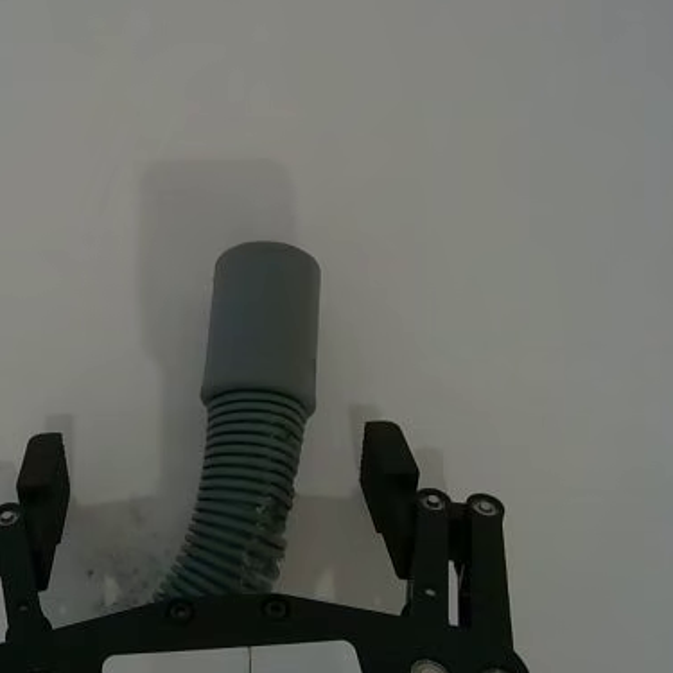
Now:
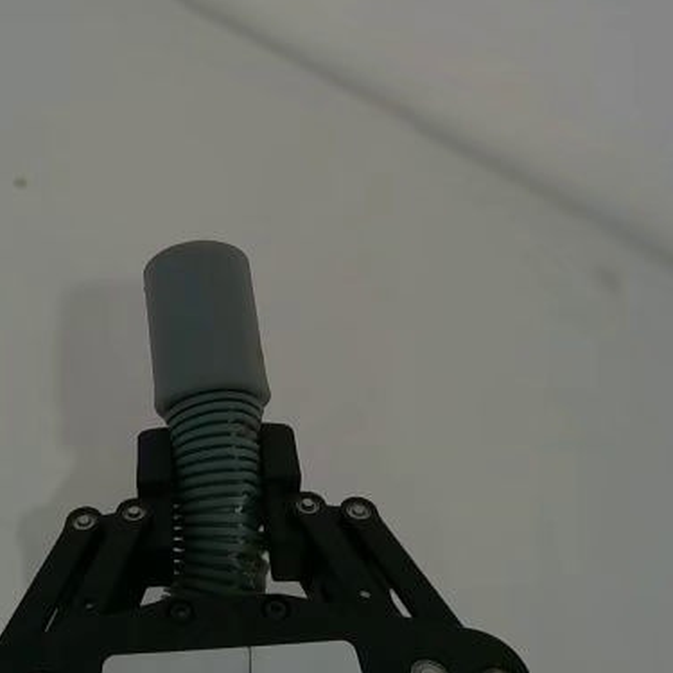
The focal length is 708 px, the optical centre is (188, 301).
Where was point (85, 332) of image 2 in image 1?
[85, 222]
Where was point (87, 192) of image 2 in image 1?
[62, 48]
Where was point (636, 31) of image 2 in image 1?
out of view
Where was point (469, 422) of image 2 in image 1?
[603, 252]
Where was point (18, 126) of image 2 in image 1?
out of view
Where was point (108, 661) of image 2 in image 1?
on the gripper
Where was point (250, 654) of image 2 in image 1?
on the gripper
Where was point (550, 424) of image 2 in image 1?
out of view
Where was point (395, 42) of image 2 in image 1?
out of view
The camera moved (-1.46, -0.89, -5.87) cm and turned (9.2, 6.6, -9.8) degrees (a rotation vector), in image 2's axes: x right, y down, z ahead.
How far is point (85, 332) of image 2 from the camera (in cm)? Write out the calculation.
In image 1: (85, 222)
Lens distortion: small
With the camera's turn undone = (85, 222) rotated by (-9.2, -6.6, 9.8) degrees = (7, 311)
Parallax in x = 7 - 85 = -78 px
Pixels from centre = 7 - 188 = -181 px
Depth = (focal length × move right - pixels from centre × move ahead) / parallax = (708 × (-1.46) - (-181) × (-5.87)) / (-78) = (-1033.68 - 1062.47) / (-78) = -2096.15 / (-78) = 26.9 cm
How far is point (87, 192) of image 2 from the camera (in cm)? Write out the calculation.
In image 1: (62, 48)
Lens distortion: small
With the camera's turn undone = (62, 48) rotated by (-9.2, -6.6, 9.8) degrees = (19, 142)
Parallax in x = 19 - 87 = -68 px
Pixels from centre = 19 - 188 = -169 px
Depth = (focal length × move right - pixels from centre × move ahead) / parallax = (708 × (-1.46) - (-169) × (-5.87)) / (-68) = (-1033.68 - 992.03) / (-68) = -2025.71 / (-68) = 29.8 cm
